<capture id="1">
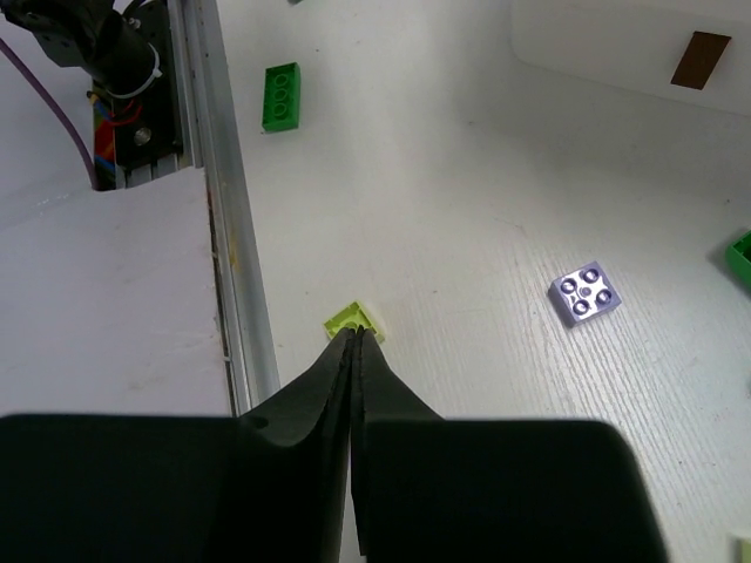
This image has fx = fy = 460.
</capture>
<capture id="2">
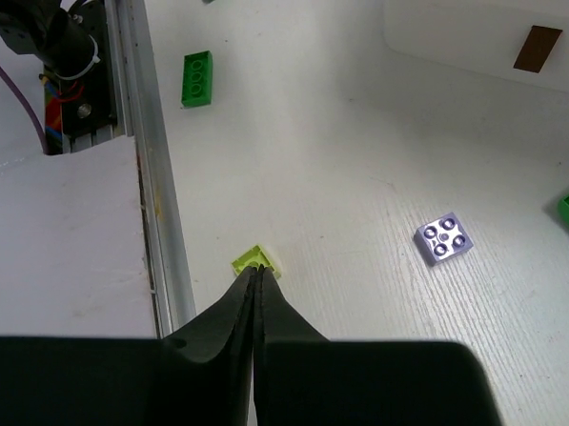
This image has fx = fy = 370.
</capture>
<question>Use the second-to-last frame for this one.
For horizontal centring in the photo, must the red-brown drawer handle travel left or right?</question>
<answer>left</answer>
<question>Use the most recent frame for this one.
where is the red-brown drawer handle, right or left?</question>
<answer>right</answer>
